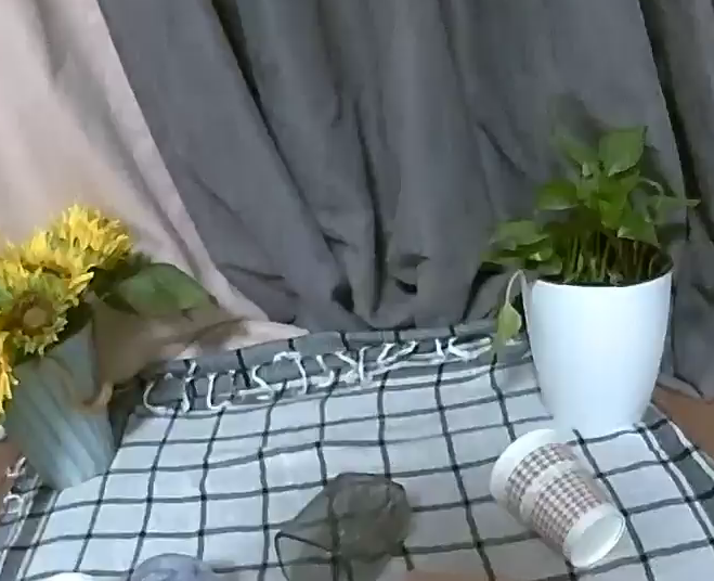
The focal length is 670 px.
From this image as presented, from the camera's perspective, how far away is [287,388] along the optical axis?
0.749 metres

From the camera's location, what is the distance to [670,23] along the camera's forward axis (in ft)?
1.714

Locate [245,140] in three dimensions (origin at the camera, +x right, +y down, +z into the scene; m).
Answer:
(-0.111, -0.152, 0.650)

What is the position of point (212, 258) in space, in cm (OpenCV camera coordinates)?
(-17.2, -4.2, 79.1)

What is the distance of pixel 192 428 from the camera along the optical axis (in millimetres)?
719

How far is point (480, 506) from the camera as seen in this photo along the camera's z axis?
1.696 ft

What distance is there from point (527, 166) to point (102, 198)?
45.7cm

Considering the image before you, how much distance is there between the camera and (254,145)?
0.652m

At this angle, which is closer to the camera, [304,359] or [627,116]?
[627,116]

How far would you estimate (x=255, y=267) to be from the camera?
30.45 inches

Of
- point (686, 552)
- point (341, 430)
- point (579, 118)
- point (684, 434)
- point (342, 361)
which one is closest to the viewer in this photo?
point (686, 552)

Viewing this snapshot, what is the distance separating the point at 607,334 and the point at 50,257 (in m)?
0.519

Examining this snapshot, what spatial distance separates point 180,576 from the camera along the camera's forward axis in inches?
15.96

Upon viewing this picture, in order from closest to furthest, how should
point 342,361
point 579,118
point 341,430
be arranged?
point 579,118 < point 341,430 < point 342,361

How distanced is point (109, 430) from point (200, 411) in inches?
4.38

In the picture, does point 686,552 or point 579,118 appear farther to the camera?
point 579,118

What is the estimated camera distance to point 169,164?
0.743 meters

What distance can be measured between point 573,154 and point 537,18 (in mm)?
146

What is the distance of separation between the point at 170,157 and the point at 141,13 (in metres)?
0.178

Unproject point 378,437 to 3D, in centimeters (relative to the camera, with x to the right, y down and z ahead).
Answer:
(2.1, 14.3, 64.0)

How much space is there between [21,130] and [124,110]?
0.119 meters

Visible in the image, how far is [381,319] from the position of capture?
76.3cm
